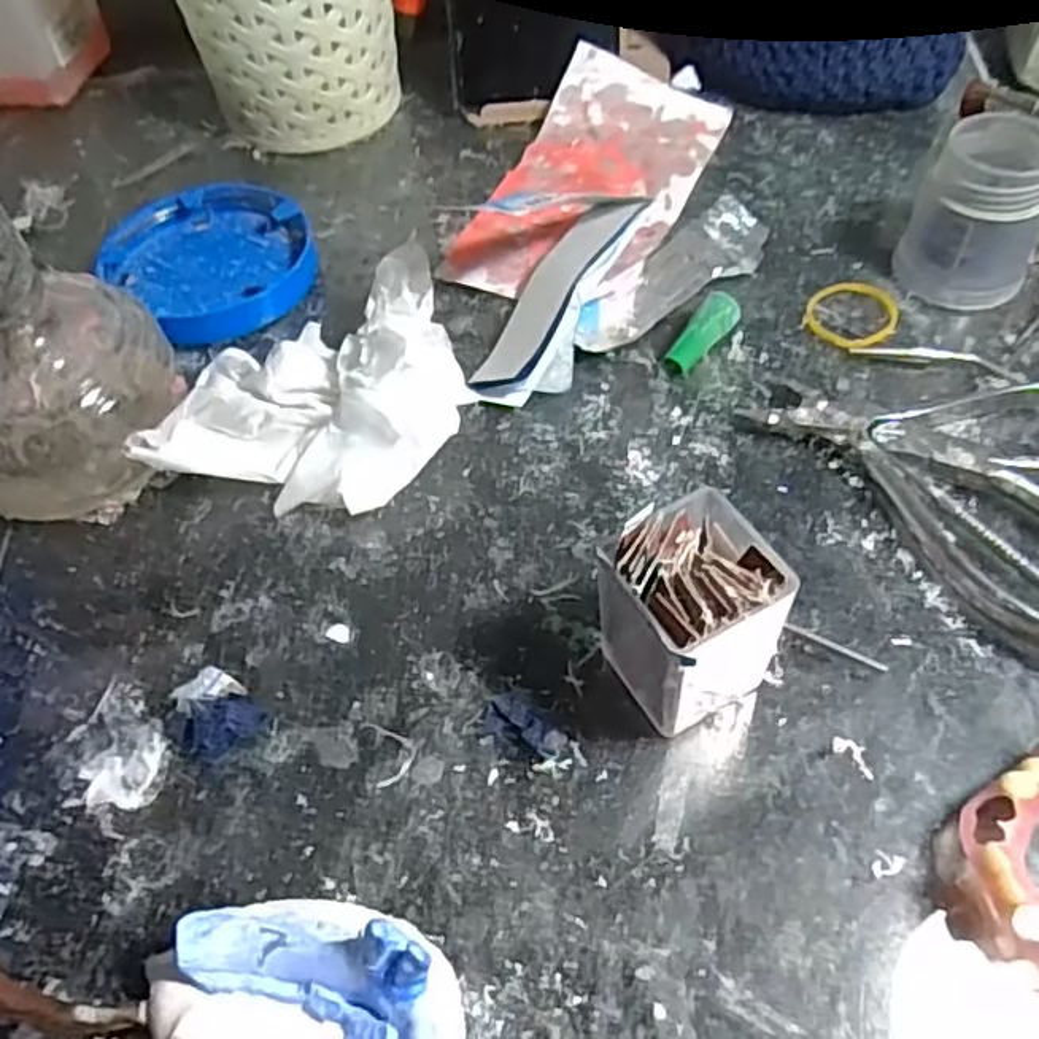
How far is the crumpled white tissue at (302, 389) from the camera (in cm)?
28.6
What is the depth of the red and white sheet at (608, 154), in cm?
35.6
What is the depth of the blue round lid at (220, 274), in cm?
34.3
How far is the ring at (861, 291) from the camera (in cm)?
31.5
